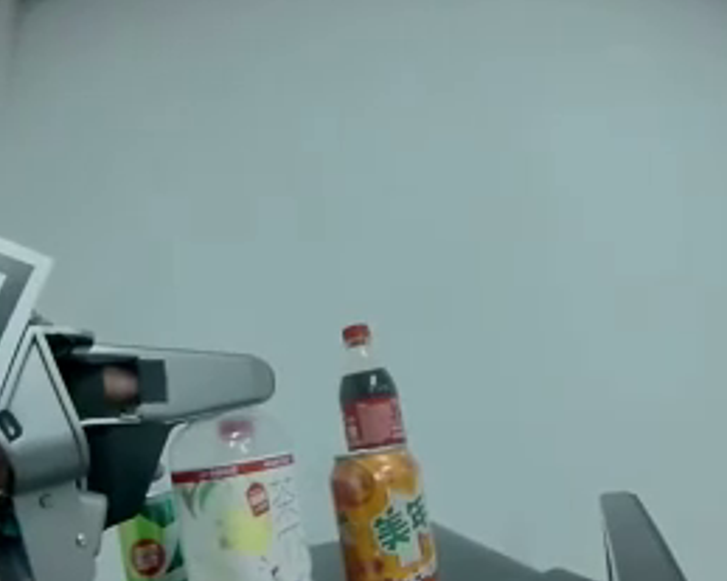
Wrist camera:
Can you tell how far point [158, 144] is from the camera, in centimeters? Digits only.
84.9

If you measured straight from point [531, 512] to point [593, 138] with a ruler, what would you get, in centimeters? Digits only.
77.8

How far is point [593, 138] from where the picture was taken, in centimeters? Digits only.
90.0

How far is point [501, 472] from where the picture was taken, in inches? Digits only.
26.3

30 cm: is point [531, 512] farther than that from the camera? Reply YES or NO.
YES

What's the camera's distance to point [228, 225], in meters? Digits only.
0.789

